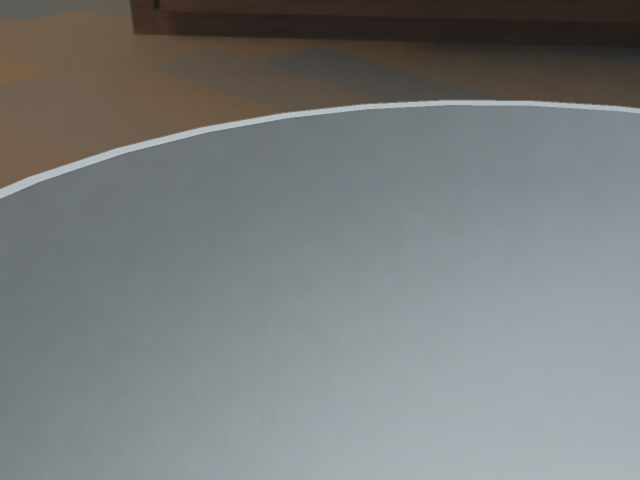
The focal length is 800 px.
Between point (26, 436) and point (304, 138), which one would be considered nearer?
point (26, 436)

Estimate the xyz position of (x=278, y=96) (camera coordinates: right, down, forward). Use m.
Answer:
(-0.022, -0.075, 0.416)

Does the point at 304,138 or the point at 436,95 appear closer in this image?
the point at 304,138

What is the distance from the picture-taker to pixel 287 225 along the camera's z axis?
0.162 metres

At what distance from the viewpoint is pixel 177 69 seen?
0.462 metres

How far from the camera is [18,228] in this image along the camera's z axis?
5.02 inches

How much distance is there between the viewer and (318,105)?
0.403 m

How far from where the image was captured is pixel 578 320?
16.6cm

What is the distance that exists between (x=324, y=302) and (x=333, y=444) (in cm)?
2.9

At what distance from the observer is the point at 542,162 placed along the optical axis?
0.540ft

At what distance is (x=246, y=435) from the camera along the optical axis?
15.4 centimetres

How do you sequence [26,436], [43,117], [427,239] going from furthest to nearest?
[43,117], [427,239], [26,436]

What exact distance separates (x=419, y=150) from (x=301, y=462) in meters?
0.067

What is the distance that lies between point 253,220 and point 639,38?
1.351 ft

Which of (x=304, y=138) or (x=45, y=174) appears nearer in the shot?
(x=45, y=174)

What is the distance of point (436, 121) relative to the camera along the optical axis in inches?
6.41

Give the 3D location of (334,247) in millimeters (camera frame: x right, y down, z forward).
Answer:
(3, 2, 166)

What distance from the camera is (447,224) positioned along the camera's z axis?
16.9 cm

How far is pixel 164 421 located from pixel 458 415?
61mm

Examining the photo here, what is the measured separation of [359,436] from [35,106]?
0.307m

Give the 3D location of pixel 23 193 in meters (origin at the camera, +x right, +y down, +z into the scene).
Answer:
(-0.047, -0.007, 0.127)

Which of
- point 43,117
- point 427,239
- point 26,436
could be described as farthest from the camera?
point 43,117
